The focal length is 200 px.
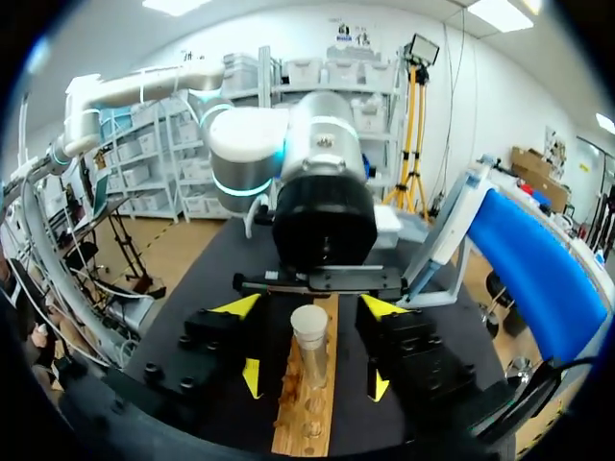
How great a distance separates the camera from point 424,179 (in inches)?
85.19

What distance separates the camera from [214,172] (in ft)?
0.86

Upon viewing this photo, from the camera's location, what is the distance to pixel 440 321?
0.30 m

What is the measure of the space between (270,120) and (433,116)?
7.837 ft

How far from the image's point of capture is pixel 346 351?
27.9 cm

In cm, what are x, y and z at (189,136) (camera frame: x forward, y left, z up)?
(174.9, 131.0, 94.2)

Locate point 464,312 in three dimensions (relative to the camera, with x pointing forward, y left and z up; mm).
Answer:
(306, -322, -186)

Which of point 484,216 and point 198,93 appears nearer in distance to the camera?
point 484,216

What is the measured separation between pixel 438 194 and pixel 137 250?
374.0 centimetres

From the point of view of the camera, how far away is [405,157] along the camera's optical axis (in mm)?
1458

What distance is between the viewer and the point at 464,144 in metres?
1.87

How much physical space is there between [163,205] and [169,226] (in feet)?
1.66

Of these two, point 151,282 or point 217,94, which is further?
point 151,282

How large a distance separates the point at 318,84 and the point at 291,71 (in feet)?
0.86

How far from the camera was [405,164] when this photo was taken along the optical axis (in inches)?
59.27

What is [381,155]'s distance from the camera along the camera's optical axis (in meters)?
2.08

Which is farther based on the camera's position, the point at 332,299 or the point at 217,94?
the point at 217,94

